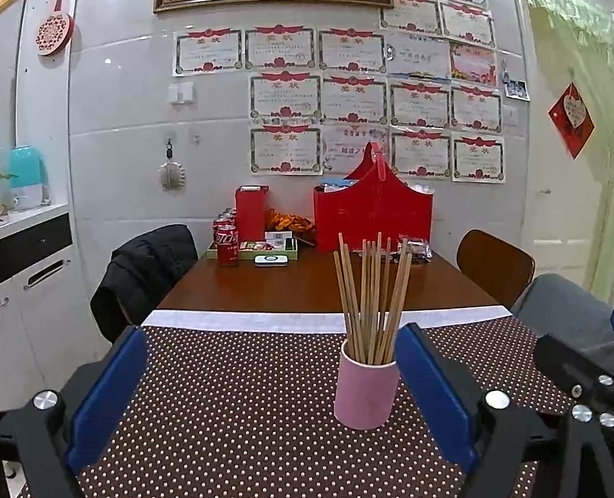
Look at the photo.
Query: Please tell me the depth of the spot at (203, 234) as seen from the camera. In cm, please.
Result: Approximately 133.7 cm.
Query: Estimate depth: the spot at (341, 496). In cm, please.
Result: 30.7 cm.
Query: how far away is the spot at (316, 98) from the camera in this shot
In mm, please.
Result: It's 1212 mm away.
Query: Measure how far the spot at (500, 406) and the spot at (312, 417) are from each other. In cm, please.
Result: Around 41.1 cm.
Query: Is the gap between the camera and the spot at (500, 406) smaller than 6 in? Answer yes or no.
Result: yes
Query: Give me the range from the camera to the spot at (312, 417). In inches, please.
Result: Its depth is about 17.2 in.
